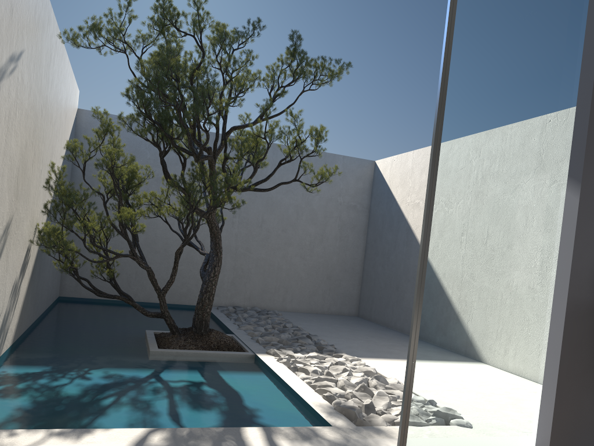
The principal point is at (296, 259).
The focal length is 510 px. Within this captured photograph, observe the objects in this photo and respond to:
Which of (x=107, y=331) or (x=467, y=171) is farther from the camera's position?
(x=107, y=331)

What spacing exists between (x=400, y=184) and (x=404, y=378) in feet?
13.6

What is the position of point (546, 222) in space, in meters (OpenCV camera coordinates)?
(1.42, -0.22, 2.93)

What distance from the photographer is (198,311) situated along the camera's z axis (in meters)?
5.19

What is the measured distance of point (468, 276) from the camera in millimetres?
2785

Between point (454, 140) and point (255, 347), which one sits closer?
point (454, 140)

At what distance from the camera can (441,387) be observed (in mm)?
2769

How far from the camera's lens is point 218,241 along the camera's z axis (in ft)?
17.5

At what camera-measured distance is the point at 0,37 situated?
3.06 m

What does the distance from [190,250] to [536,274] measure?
600cm

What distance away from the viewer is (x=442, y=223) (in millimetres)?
2714

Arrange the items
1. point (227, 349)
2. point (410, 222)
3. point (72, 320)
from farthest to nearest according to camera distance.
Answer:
point (410, 222) > point (72, 320) > point (227, 349)

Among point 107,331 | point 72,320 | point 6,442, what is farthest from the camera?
point 72,320

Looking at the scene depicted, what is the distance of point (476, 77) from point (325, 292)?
20.8ft

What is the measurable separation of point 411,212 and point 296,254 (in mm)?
2068

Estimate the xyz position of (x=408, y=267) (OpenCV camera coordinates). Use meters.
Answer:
(1.66, 0.11, 7.66)

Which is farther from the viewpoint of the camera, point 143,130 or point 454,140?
point 143,130

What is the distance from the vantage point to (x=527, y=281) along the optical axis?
115 inches

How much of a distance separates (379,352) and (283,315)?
8.47 feet

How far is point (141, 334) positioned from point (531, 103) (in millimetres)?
4423

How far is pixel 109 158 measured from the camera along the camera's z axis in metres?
4.30

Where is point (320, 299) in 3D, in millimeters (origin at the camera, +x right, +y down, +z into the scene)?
(405, 673, 8840)

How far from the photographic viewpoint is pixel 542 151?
2.90 m
